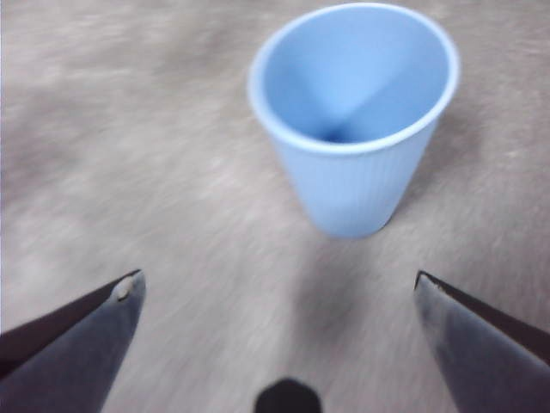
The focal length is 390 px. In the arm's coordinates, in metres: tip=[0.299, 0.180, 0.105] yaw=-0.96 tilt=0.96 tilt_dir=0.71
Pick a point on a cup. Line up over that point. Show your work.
Cup: at (357, 120)
Spot straight below the gripper: (303, 345)
Offset right in the image ≈ 0.038 m
Offset up in the image ≈ 0.109 m
Image right, in the arm's axes = (cos(yaw), sin(yaw)) = (cos(-0.96), sin(-0.96)) = (0.574, -0.819)
Image up, in the arm's axes = (-sin(yaw), cos(yaw)) = (0.819, 0.574)
Move = offset right × image right + offset up × image up = 0.038 × (0.574, -0.819) + 0.109 × (0.819, 0.574) = (0.111, 0.031) m
Goal = tip + move = (0.299, 0.180) + (0.111, 0.031) = (0.410, 0.211) m
Distance to move = √(0.111² + 0.031²) = 0.115 m
Already lined up (within 0.02 m)? 0.115 ≥ 0.02, so no
